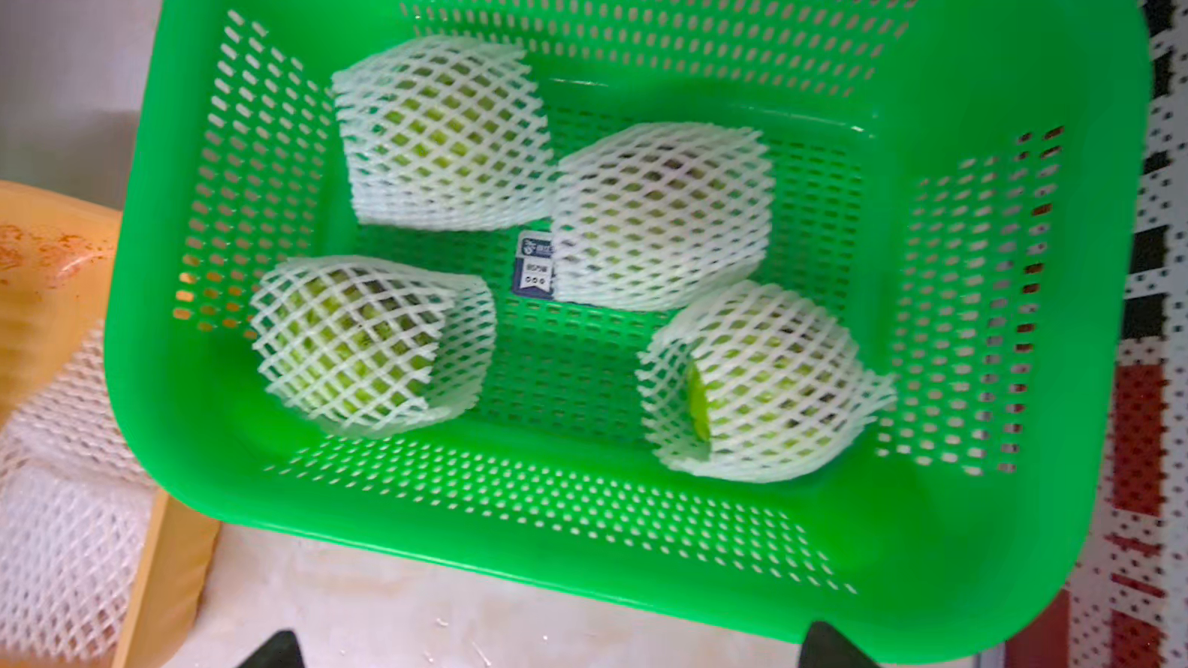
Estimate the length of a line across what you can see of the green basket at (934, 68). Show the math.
Real size ≈ 37.5 cm
Opposite edges: (132, 181), (1119, 315)
Size in the image = √((1119 − 132)² + (315 − 181)²) = 996 px
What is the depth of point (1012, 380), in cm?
19.4
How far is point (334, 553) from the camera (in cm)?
29.3
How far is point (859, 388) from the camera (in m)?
0.206
